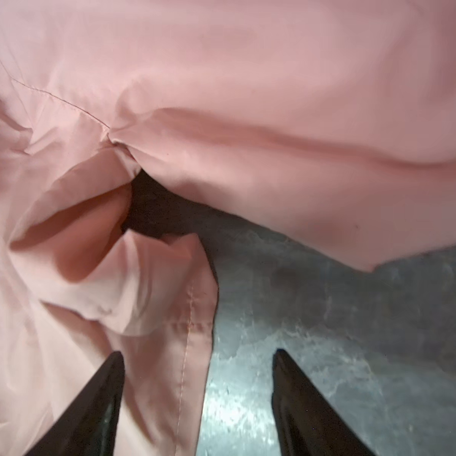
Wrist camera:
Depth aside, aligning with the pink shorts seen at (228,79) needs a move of 1 inch to the right and 4 inches up.
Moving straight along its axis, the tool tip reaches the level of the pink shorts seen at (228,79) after 5 inches.
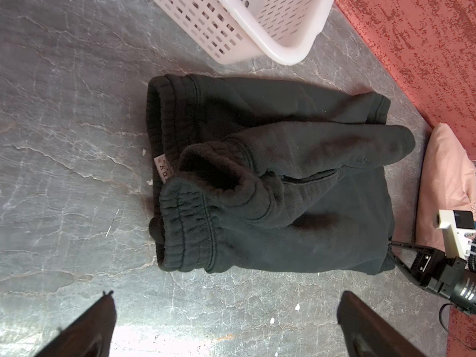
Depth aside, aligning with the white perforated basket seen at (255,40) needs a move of 1 inch to the right and 4 inches up.
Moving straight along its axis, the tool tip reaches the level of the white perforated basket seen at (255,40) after 5 inches.
